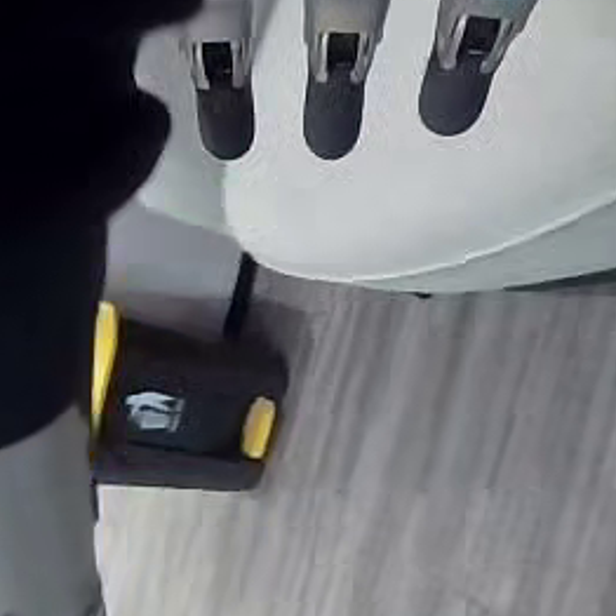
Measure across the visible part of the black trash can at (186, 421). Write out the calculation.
Physical size ≈ 30.1 cm
Edge pixels: (181, 488), (193, 336)
Apparent size = √((193 − 181)² + (488 − 336)²) = 152 px
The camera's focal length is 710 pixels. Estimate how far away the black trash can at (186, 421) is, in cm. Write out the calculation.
Distance from the camera = focal length × physical size ÷ apparent size = 710 × 30.1 ÷ 152 = 140.6 cm
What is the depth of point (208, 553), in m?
1.598
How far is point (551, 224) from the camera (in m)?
0.511
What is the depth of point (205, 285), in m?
1.687
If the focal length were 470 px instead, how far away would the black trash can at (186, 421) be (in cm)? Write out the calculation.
Distance from the camera = focal length × physical size ÷ apparent size = 470 × 30.1 ÷ 152 = 93.1 cm
